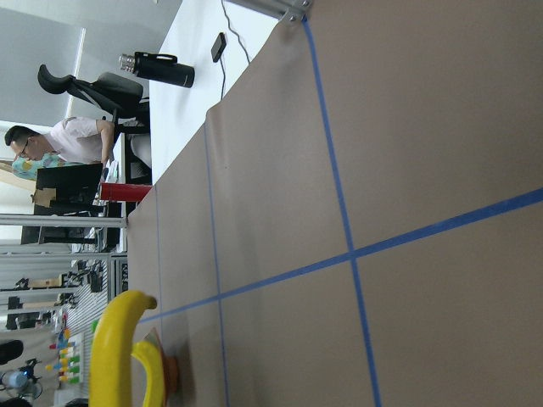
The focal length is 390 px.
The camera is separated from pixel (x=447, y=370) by 373 millimetres.
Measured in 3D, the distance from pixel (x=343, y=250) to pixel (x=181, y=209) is 615 millimetres.
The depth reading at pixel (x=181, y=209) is 1022 millimetres.
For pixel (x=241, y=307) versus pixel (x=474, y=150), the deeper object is pixel (x=241, y=307).
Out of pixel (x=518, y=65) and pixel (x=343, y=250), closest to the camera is pixel (x=518, y=65).
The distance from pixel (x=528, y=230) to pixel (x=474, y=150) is 85 millimetres.
